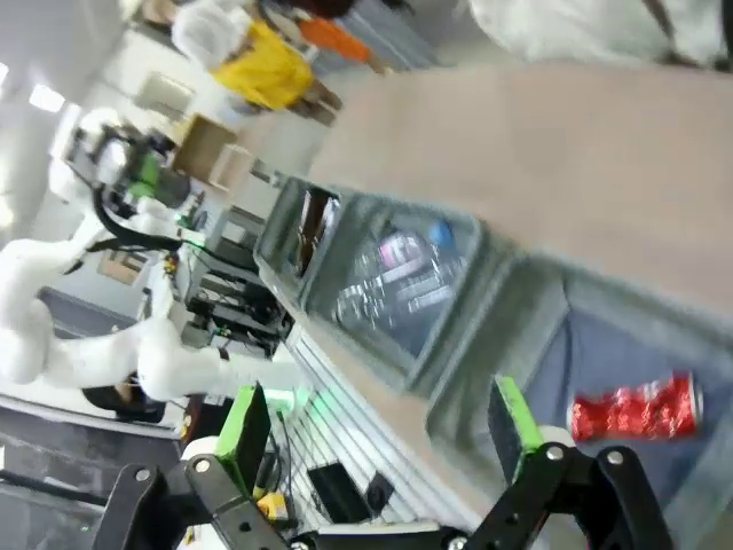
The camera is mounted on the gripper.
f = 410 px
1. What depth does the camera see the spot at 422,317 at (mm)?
In camera coordinates, the spot at 422,317 has a depth of 569 mm.
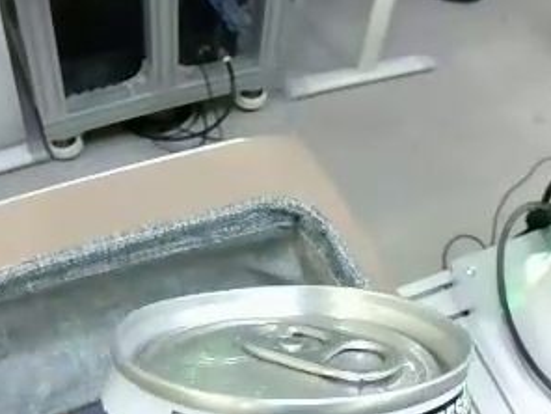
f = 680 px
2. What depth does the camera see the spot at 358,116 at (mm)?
In camera coordinates, the spot at 358,116 has a depth of 1753 mm.
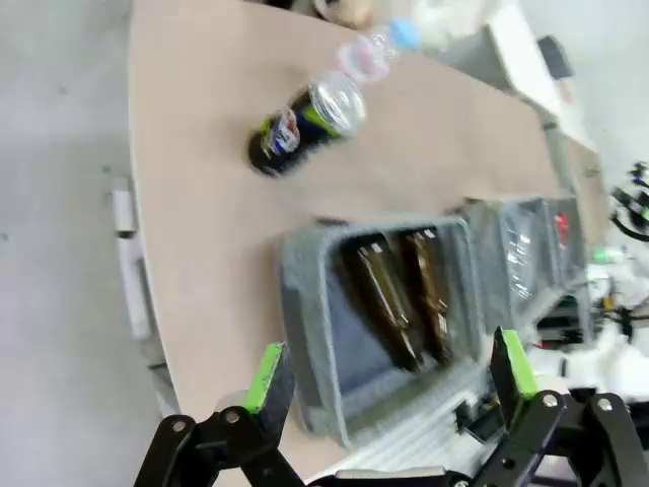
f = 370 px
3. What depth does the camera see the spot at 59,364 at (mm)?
In camera coordinates, the spot at 59,364 has a depth of 841 mm.
